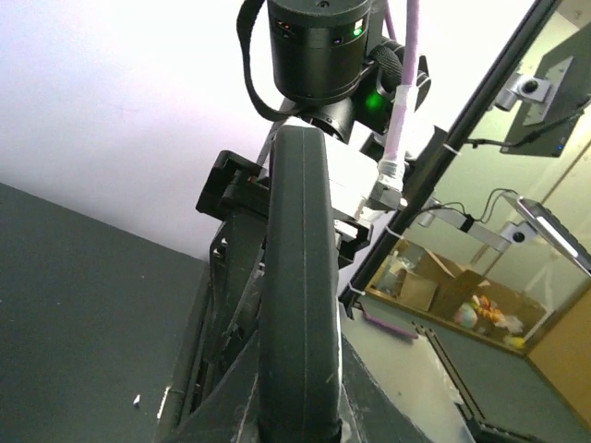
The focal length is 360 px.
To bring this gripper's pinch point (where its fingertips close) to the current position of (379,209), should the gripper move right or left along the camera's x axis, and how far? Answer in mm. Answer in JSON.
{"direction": "right", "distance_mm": 35}

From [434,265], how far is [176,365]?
9.932ft

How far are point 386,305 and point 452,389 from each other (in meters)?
2.53

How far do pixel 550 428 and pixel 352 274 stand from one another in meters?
2.80

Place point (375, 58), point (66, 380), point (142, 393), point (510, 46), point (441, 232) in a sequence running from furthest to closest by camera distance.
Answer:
point (441, 232), point (510, 46), point (142, 393), point (66, 380), point (375, 58)

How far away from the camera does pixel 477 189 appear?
2726mm

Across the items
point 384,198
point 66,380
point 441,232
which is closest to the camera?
point 384,198

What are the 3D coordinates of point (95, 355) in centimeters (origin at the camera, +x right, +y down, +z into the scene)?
(-24.3, 15.9, 43.4)

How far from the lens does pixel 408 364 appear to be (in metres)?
0.77

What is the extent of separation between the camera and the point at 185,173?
0.72m

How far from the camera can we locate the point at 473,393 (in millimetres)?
791

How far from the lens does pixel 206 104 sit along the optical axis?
67.1 centimetres

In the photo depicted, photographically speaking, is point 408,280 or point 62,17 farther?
point 408,280

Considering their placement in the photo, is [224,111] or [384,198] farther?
[224,111]

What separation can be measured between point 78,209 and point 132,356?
407 mm

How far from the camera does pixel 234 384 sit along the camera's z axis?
0.07 meters

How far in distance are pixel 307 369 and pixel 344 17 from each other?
0.579 feet

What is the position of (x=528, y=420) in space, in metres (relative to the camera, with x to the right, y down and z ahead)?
(1.649, 1.396, 2.547)

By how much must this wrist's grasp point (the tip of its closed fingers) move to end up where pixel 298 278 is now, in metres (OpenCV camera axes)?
(0.000, -0.023, -0.030)

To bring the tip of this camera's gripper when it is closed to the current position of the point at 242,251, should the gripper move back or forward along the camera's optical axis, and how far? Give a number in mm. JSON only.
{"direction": "forward", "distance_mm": 87}

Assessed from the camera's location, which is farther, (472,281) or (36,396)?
(472,281)

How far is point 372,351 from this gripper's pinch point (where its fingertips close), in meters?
0.70

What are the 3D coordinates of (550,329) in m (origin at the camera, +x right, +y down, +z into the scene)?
(2.455, 1.014, 3.461)

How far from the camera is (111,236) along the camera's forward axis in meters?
0.65

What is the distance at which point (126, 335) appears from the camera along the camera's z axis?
1.583ft

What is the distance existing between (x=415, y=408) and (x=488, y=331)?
3.38 metres

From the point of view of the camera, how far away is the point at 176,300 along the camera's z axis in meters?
0.59
